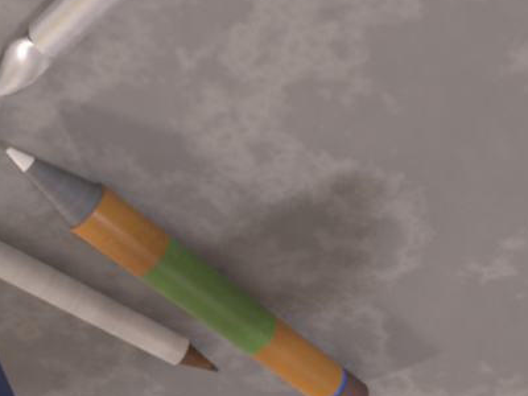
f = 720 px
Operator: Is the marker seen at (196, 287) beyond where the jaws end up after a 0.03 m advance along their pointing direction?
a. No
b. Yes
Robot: b. Yes
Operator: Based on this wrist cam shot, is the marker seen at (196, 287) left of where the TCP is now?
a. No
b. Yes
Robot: b. Yes
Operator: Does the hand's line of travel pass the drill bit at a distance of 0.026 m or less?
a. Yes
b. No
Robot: b. No
